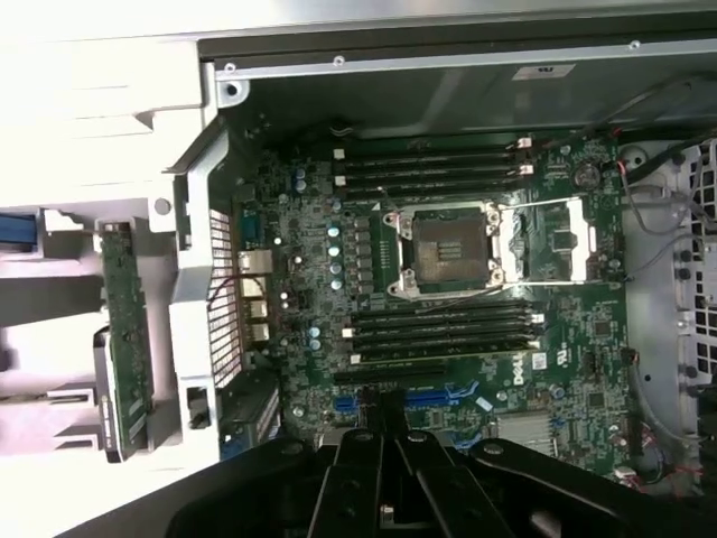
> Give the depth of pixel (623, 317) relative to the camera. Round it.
Seen from the camera, pixel (623, 317) lies at a depth of 35 centimetres.
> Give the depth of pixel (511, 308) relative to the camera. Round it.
Seen from the camera, pixel (511, 308) lies at a depth of 35 centimetres.
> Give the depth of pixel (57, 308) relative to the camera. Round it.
Seen from the camera, pixel (57, 308) lies at a depth of 31 centimetres.
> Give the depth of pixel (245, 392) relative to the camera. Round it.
Seen from the camera, pixel (245, 392) lies at a depth of 28 centimetres.
